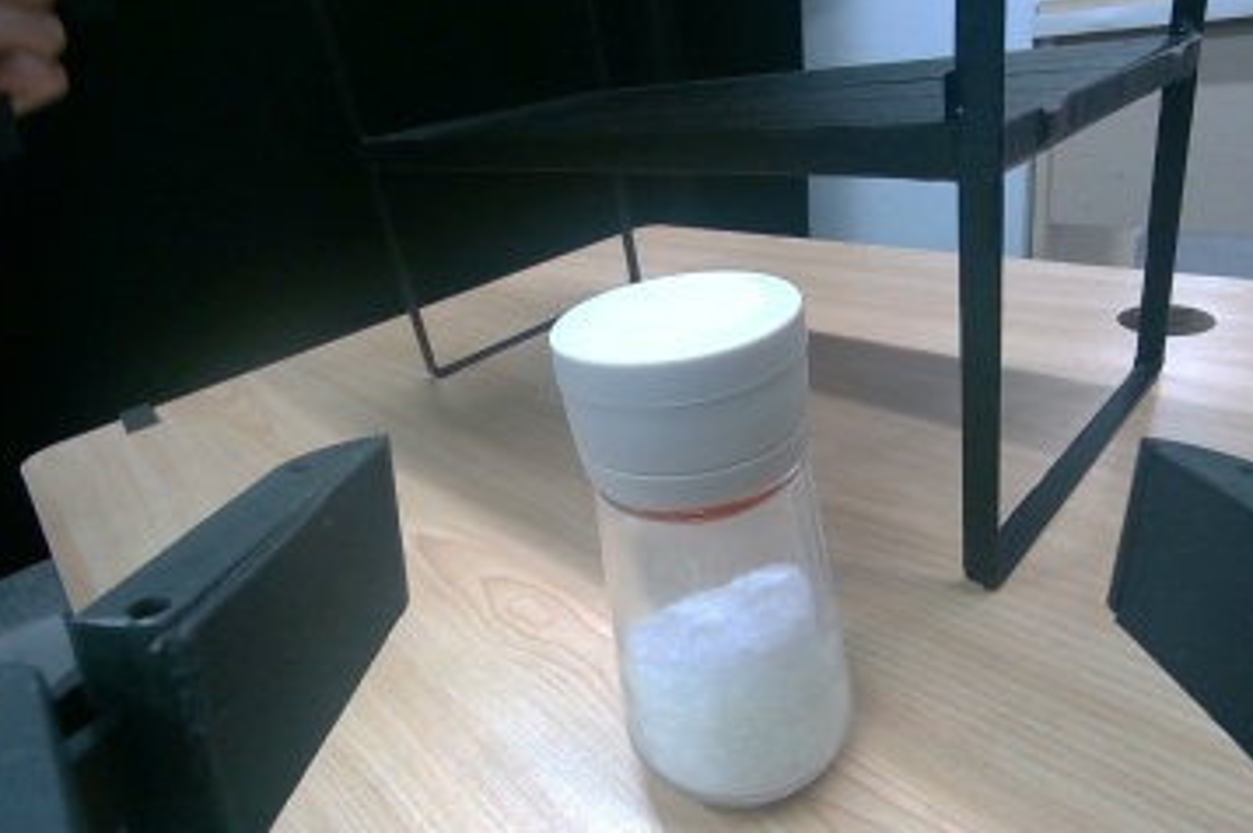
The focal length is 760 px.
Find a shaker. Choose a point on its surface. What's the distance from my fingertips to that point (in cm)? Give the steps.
Where the fingertips would meet: pixel (747, 472), depth ≈ 11.2 cm
Shaker: pixel (708, 533), depth ≈ 16.4 cm
Forward = object depth - fingertip depth = 16.4 - 11.2 = 5.2 cm
Right of the fingertips ≈ -0.4 cm
Down from the fingertips ≈ 1.7 cm
Distance = sqrt(forward^2 + right^2 + down^2) = sqrt(5.2^2 + (-0.4)^2 + 1.7^2) = 5.5 cm
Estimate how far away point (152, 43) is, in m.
1.079
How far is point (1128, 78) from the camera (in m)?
0.258
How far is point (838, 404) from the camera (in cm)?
39.6
